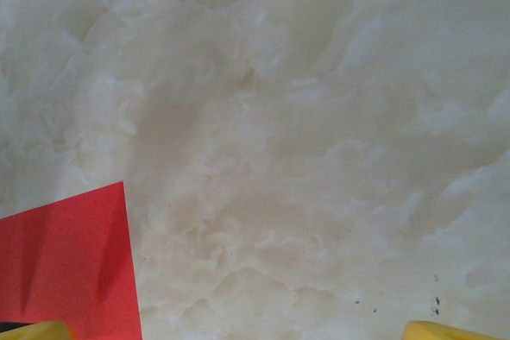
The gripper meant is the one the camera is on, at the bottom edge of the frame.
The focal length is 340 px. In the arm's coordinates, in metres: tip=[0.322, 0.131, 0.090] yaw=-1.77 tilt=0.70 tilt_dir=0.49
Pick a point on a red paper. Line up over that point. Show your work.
Red paper: at (53, 262)
Going straight down, the gripper lands at: (313, 293)
Gap right in the image ≈ -0.194 m
Gap up in the image ≈ 0.009 m
Image right, in the arm's axes = (cos(yaw), sin(yaw)) = (cos(-1.77), sin(-1.77)) = (-0.198, -0.980)
Image up, in the arm's axes = (-sin(yaw), cos(yaw)) = (0.980, -0.198)
Move = gap right * image right + gap up * image up = -0.194 * (-0.198, -0.980) + 0.009 * (0.980, -0.198) = (0.047, 0.188) m
New position = tip + move = (0.322, 0.131) + (0.047, 0.188) = (0.369, 0.319) m
Length of the move = sqrt(0.047^2 + 0.188^2) = 0.194 m
Already lined up (within 0.02 m)? 0.194 >= 0.02, so no
